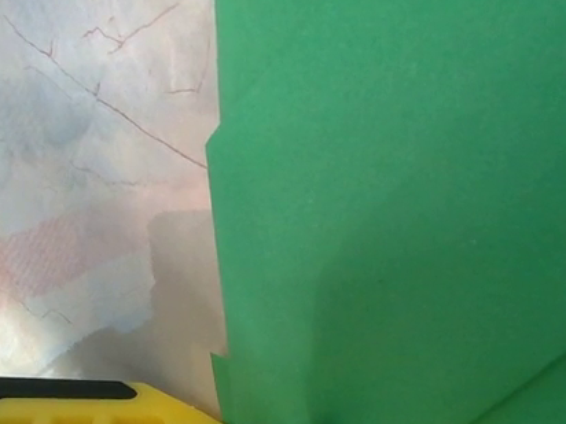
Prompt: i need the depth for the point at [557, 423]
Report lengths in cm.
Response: The camera sees the point at [557, 423] at a depth of 5.8 cm.

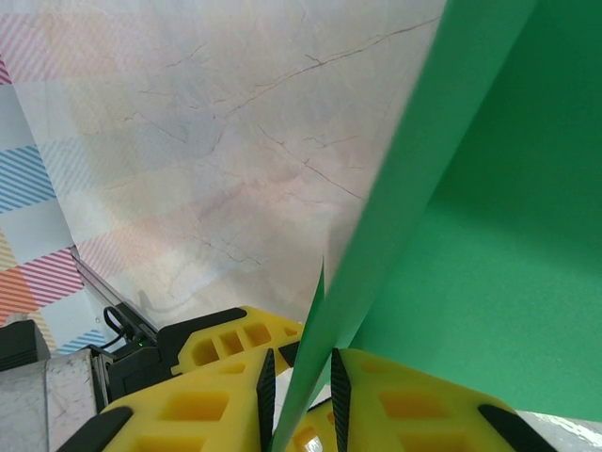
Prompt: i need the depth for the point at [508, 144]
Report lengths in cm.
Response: The camera sees the point at [508, 144] at a depth of 9.4 cm.

